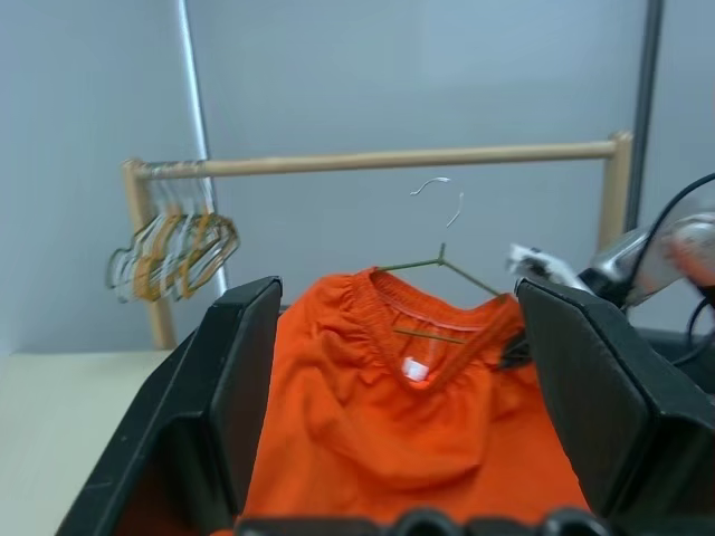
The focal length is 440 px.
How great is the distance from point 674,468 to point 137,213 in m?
0.758

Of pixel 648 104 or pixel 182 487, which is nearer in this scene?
pixel 182 487

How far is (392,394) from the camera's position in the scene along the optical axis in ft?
1.289

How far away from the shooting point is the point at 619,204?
0.646 meters

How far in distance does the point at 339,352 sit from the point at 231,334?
0.323m

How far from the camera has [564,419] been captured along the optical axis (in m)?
0.084

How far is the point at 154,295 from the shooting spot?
61.4cm

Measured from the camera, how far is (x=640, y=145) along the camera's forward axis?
111.5cm

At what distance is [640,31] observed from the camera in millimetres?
1056

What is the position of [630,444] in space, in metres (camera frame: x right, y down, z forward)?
(0.041, 0.026, 0.065)

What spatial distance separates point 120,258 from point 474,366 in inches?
20.37

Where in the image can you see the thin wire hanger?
[441, 262]

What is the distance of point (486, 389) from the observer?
0.386 meters

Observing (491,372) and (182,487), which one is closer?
(182,487)

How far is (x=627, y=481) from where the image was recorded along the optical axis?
0.067m

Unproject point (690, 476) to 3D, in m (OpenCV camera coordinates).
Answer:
(0.047, 0.029, 0.061)

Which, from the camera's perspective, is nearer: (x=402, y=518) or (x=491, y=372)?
(x=402, y=518)
